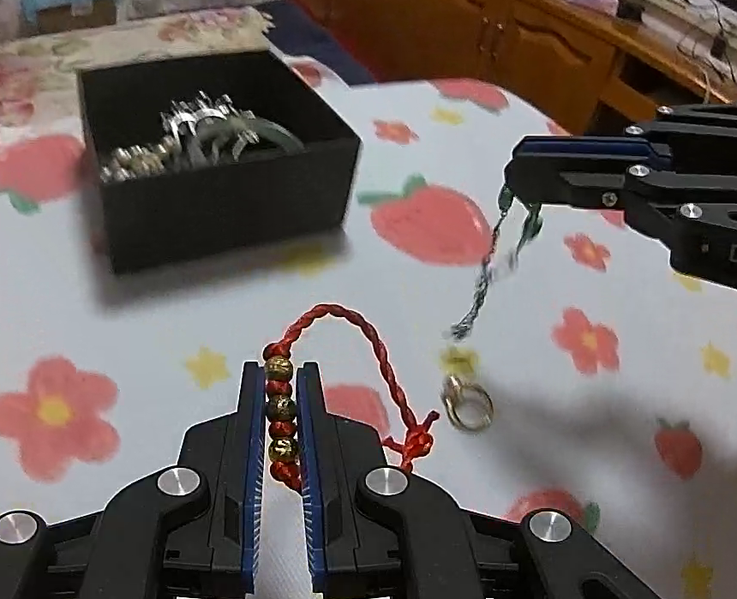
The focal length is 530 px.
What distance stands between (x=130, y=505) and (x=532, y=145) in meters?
0.172

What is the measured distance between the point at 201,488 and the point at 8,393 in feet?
0.506

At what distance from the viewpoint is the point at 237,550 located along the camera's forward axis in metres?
0.071

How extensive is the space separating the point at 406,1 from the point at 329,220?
1632mm

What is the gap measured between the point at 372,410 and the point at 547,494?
0.276 feet

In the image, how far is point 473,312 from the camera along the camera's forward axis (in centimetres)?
25.9

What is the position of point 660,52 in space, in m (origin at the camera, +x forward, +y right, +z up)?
(1.081, 0.767, 0.585)

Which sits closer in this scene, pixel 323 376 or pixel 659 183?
pixel 659 183

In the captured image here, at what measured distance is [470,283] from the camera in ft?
0.923

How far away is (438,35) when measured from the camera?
1543mm

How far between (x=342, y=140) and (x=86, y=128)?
0.129m

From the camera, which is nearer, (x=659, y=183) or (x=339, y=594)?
(x=339, y=594)

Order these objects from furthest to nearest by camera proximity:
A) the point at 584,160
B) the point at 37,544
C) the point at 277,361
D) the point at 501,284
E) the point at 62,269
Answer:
the point at 501,284 > the point at 62,269 > the point at 584,160 > the point at 277,361 > the point at 37,544

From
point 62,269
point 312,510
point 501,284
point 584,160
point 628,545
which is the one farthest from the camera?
point 501,284

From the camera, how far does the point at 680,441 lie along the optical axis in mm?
235

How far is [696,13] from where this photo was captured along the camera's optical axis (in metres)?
1.193

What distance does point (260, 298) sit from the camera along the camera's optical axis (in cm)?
24.3

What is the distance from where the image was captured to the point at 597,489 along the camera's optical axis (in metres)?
0.209

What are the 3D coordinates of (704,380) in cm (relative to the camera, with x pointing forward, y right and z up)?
(26.9, 20.5, -5.2)

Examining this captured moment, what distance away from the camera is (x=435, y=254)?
0.292 meters

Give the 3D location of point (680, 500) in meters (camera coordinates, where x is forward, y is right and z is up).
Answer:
(0.211, 0.154, -0.099)

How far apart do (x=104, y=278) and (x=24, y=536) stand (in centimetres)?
19.2

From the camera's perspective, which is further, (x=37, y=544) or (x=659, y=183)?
(x=659, y=183)
